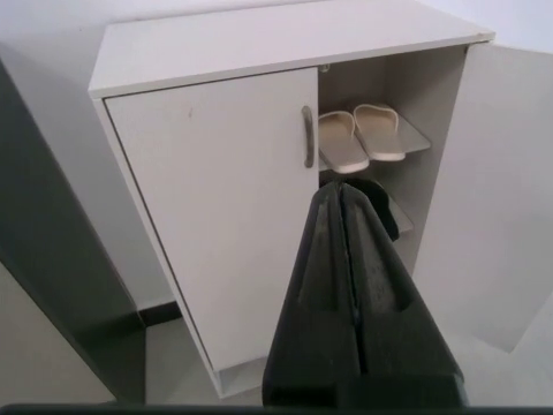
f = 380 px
Tell which is farther away: the white cabinet at 229,46 or the point at 145,341. -> the point at 145,341
I need to know if the point at 388,202 is closer than 150 cm to the camera. Answer yes or no. -> yes
Could you tell me how far apart the point at 388,202 and the white cabinet at 229,46 really are? Measure in cm. -> 51.0 cm
the depth at the point at 480,345? Measure in cm. -> 98.4 cm
Compared with the point at 234,280, is the point at 370,73 closer to the camera? Answer yes or no. -> no
Distance of the point at 245,244 from the lens? Measure in cm. -> 61.9 cm
What is the depth value of the point at 214,125? Measure in cm. -> 47.1 cm
